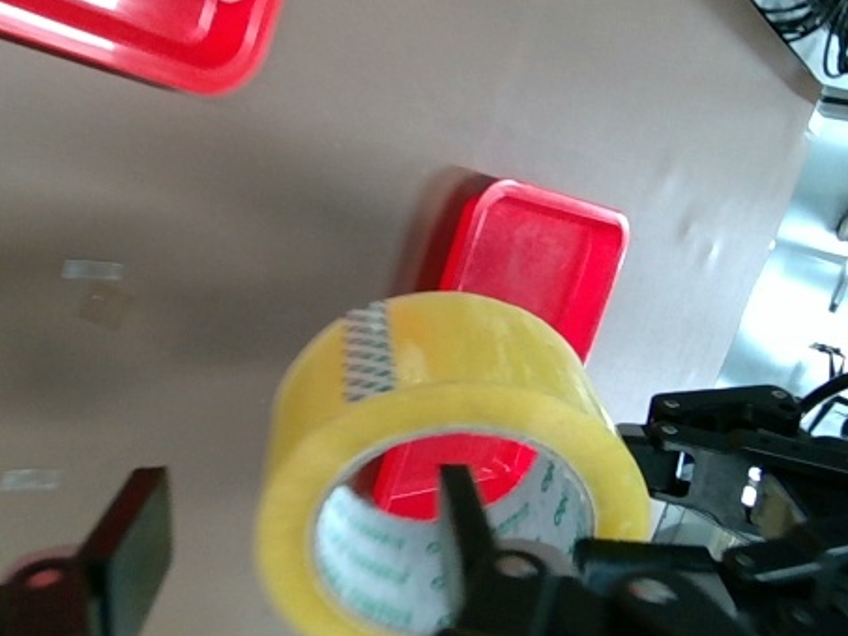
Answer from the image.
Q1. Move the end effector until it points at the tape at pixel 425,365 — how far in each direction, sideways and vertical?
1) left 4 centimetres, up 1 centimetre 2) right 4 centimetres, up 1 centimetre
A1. 2

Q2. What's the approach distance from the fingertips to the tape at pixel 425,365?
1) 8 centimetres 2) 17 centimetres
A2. 1

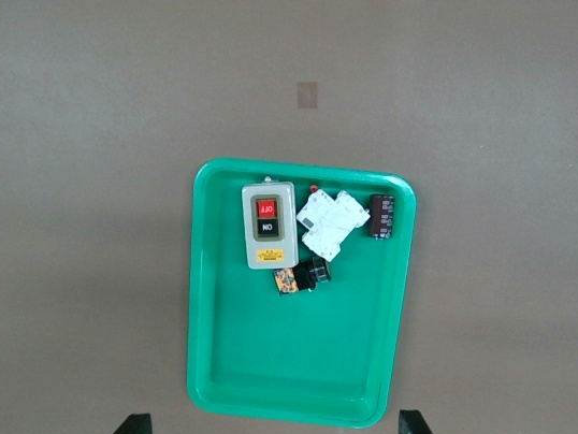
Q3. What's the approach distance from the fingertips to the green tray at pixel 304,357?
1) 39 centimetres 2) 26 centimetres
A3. 1

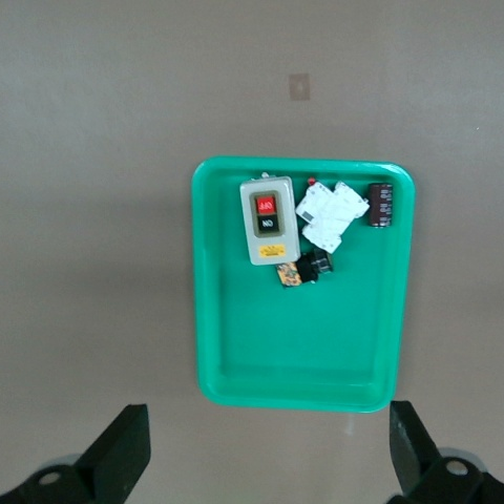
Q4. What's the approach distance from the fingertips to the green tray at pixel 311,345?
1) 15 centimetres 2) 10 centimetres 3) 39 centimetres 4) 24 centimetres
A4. 3

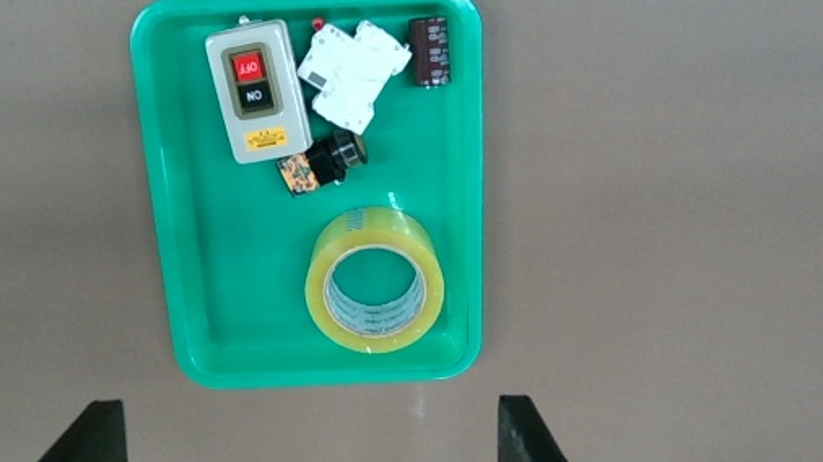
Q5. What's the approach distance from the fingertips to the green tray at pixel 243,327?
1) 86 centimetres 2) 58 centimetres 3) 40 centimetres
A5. 3

